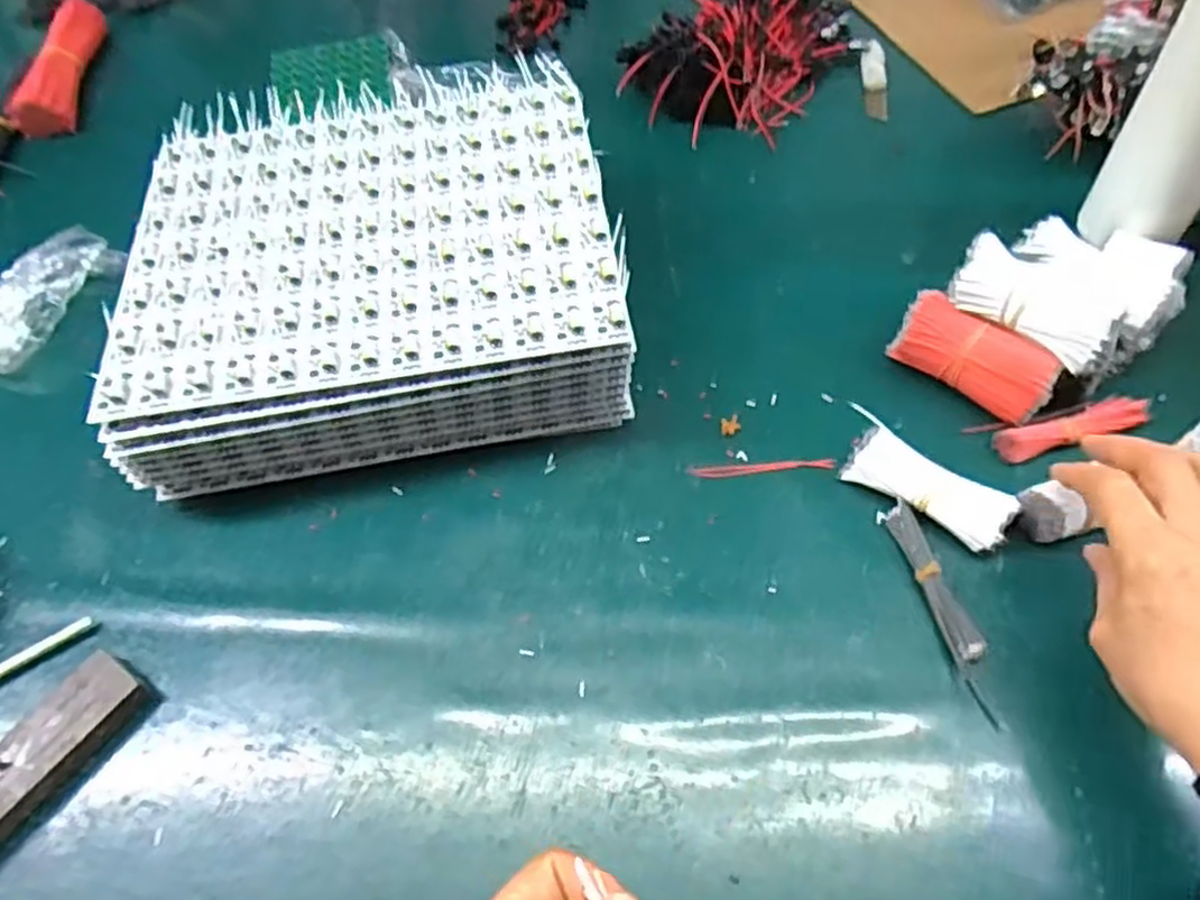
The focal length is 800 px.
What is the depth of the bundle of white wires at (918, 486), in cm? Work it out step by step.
Opposite edges: (849, 403), (1019, 503)
Physical span ≈ 11.1 cm
Span in the image = √((1019 - 849)² + (503 - 403)²) = 197 px
Distance = focal length × physical span / span in the image = 800 × 11.1 / 197 = 45.1 cm
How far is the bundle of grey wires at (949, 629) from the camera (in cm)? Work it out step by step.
Opposite edges: (890, 508), (1000, 727)
Physical span ≈ 12.7 cm
Span in the image = √((1000 - 890)² + (727 - 508)²) = 245 px
Distance = focal length × physical span / span in the image = 800 × 12.7 / 245 = 41.5 cm
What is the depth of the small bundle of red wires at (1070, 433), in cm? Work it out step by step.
Opposite edges: (995, 451), (1149, 406)
Physical span ≈ 9.4 cm
Span in the image = √((1149 - 995)² + (451 - 406)²) = 160 px
Distance = focal length × physical span / span in the image = 800 × 9.4 / 160 = 47.0 cm
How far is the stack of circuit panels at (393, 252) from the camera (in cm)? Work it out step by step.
Opposite edges: (106, 325), (625, 238)
Physical span ≈ 34.3 cm
Span in the image = √((625 - 106)² + (325 - 238)²) = 526 px
Distance = focal length × physical span / span in the image = 800 × 34.3 / 526 = 52.2 cm
